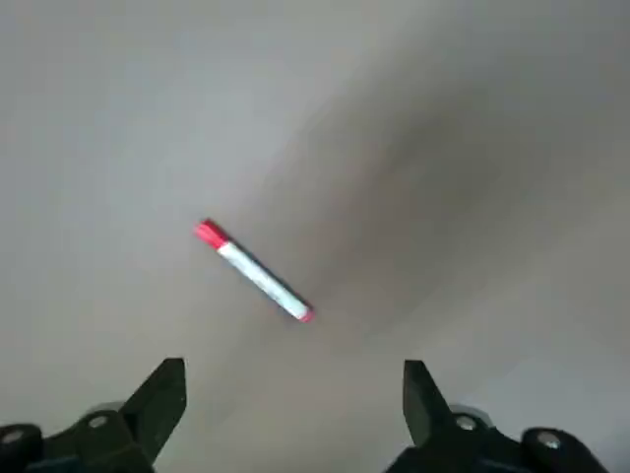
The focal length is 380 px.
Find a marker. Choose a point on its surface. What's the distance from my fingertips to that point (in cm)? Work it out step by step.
Where the fingertips would meet: at (296, 366), depth: about 15.6 cm
Marker: at (207, 231), depth: about 36.3 cm
Ahead = object depth - fingertip depth = 36.3 - 15.6 = 20.7 cm
Right of the fingertips: about -9.6 cm
Down from the fingertips: about -6.1 cm
Distance = sqrt(ahead^2 + right^2 + down^2) = sqrt(20.7^2 + (-9.6)^2 + (-6.1)^2) = 23.6 cm
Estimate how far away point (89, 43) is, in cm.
32.3
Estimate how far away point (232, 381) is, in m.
0.424
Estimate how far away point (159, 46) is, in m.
0.323
